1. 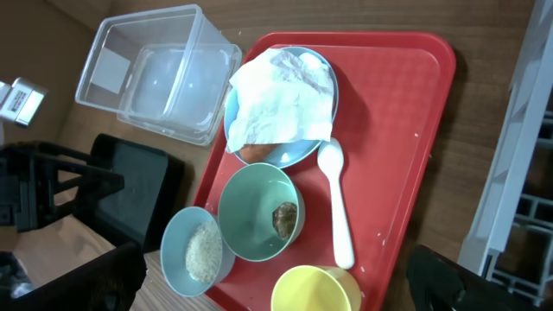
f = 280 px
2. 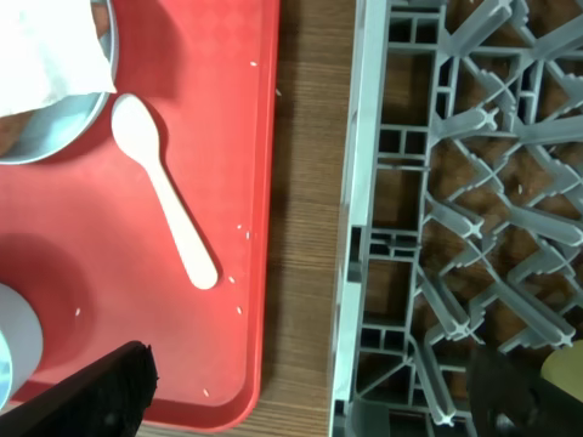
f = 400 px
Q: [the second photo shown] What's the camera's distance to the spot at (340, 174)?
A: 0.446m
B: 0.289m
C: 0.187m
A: B
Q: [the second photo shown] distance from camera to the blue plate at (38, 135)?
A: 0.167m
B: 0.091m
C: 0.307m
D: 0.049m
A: C
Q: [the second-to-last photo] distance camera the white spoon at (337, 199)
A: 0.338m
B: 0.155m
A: A
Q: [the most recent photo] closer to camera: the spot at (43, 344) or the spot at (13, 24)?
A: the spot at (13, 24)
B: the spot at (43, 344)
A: A
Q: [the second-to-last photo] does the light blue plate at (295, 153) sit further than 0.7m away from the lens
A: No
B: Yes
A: A
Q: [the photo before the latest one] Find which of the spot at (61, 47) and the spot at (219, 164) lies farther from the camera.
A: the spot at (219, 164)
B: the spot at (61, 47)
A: B
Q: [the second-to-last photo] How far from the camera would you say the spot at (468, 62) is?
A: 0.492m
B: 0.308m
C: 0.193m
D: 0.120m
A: B
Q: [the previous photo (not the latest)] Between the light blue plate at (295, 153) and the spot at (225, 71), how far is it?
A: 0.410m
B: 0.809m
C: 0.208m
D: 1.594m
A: C
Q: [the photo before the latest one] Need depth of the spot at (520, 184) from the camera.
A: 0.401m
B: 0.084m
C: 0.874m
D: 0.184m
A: D
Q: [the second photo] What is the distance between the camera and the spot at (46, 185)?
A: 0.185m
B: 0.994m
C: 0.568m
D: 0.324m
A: D
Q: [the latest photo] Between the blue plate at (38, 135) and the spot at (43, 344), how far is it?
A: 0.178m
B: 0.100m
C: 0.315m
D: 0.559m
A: A
